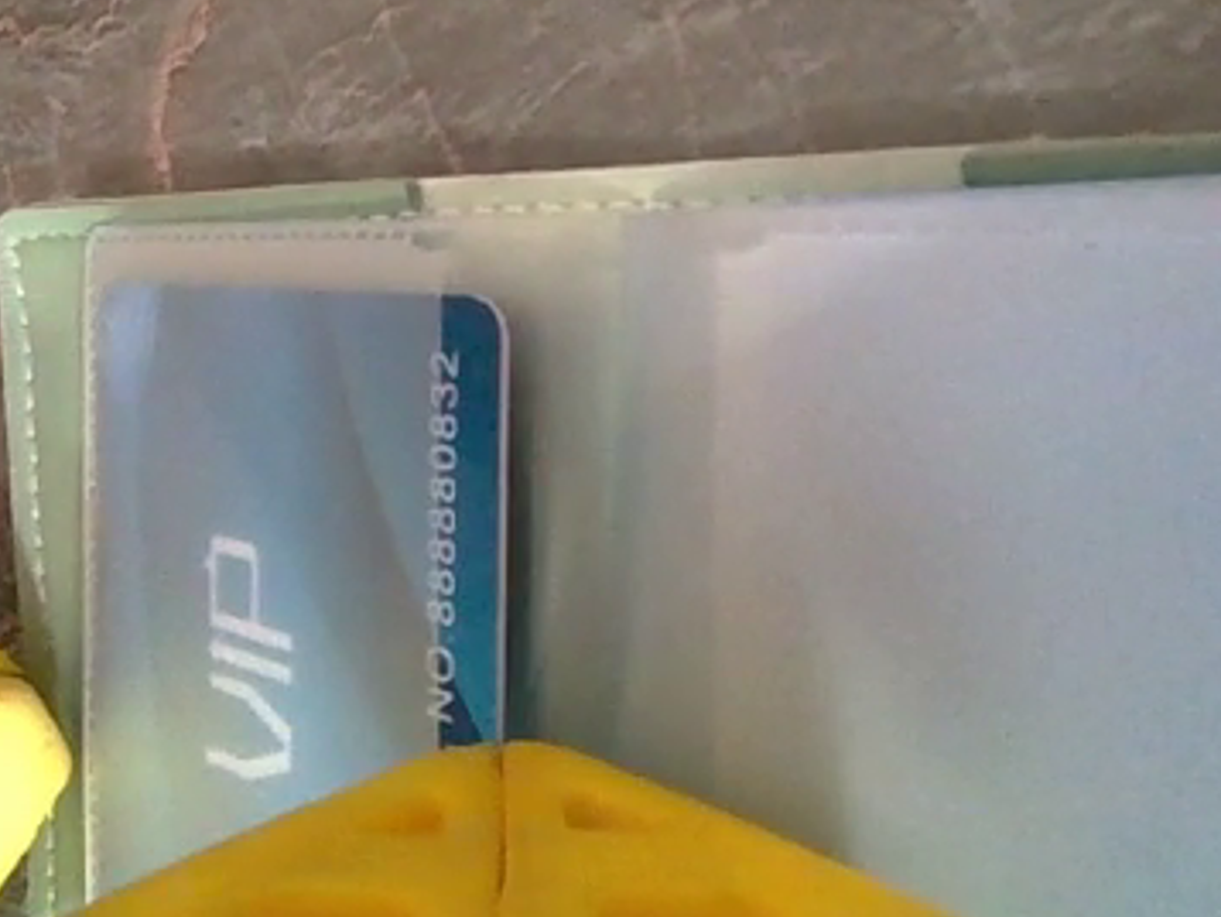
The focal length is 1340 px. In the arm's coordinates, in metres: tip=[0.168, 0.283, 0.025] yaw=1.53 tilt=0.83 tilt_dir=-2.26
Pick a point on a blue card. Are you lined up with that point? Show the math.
Blue card: at (295, 614)
Where the gripper would land, going straight down: (605, 776)
Offset right in the image: about -0.024 m
Offset up in the image: about 0.010 m
Image right, in the arm's axes = (cos(yaw), sin(yaw)) = (cos(1.53), sin(1.53)) = (0.041, 0.999)
Image up, in the arm's axes = (-sin(yaw), cos(yaw)) = (-0.999, 0.041)
Move = offset right * image right + offset up * image up = -0.024 * (0.041, 0.999) + 0.010 * (-0.999, 0.041) = (-0.011, -0.024) m
Target = tip + move = (0.168, 0.283) + (-0.011, -0.024) = (0.157, 0.259) m
Distance to move = sqrt((-0.011)^2 + (-0.024)^2) = 0.026 m
Lined up (within 0.02 m)? 0.026 >= 0.02, so no
